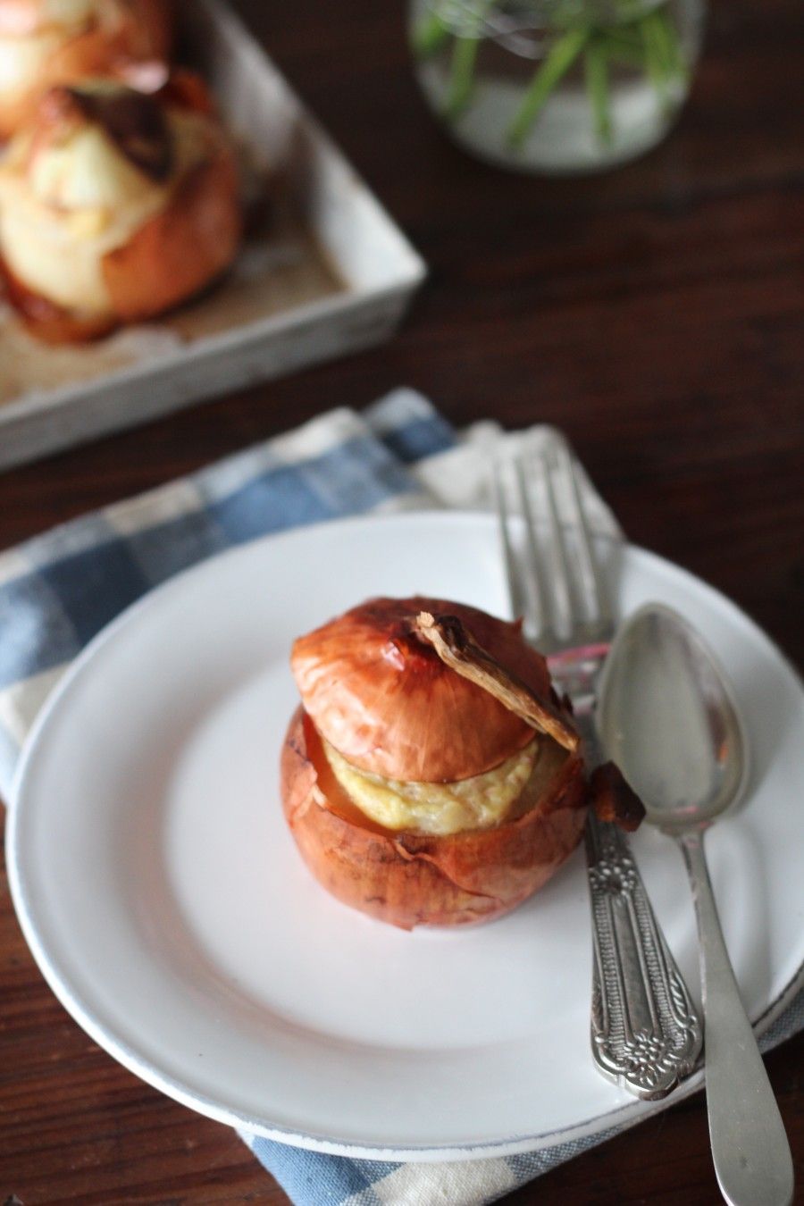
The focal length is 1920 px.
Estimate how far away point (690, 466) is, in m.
0.660
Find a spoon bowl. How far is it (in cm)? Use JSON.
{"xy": [673, 721], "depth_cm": 51.5}
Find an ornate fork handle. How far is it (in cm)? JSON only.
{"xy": [628, 940], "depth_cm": 46.7}
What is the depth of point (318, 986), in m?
0.474
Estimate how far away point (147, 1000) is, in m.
0.460
